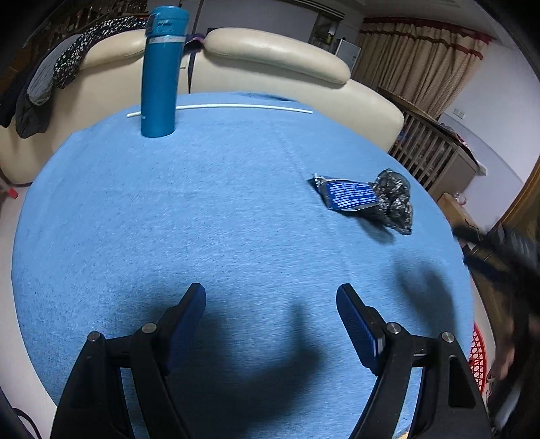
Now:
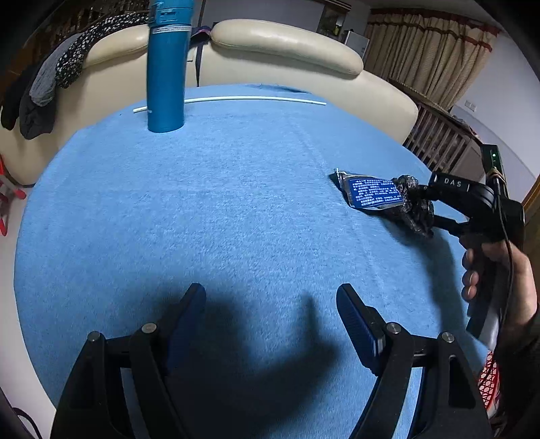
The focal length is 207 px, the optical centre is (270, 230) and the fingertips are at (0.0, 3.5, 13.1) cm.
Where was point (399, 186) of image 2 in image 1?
[375, 188]
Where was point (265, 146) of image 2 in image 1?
[248, 152]
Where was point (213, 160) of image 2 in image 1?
[201, 165]
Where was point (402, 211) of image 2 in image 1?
[378, 211]
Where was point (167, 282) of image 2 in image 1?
[157, 273]
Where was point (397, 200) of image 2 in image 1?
[372, 201]
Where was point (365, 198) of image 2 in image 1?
[342, 200]
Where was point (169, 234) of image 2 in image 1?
[159, 229]
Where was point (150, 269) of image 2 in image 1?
[141, 261]
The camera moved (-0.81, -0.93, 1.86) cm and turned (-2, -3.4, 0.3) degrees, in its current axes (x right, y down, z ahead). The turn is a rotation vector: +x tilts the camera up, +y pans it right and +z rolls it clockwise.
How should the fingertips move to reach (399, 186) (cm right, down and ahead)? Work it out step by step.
In image 1: (375, 188)
Lens distortion: too large to triangulate
Estimated depth ~ 21.4 cm
Right of the camera ~ 15.8 cm
Down from the camera ~ -5.5 cm
From the fingertips = (right, down, depth) - fingertips = (15.8, -5.5, 21.4) - (0.0, 3.5, 13.1) = (15.8, -9.0, 8.3) cm
Between the fingers? no
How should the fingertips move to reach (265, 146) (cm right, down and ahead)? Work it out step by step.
In image 1: (248, 152)
Lens distortion: small
With the camera's turn undone = (248, 152) rotated by (2, 3.4, -0.3) degrees = (260, 144)
Disparity in x = 260 - 265 = -5 px, too small to triangulate
Estimated depth ~ 28.6 cm
Right of the camera ~ -0.7 cm
Down from the camera ~ -12.5 cm
From the fingertips = (right, down, depth) - fingertips = (-0.7, -12.5, 28.6) - (0.0, 3.5, 13.1) = (-0.7, -16.0, 15.5) cm
Between the fingers? no
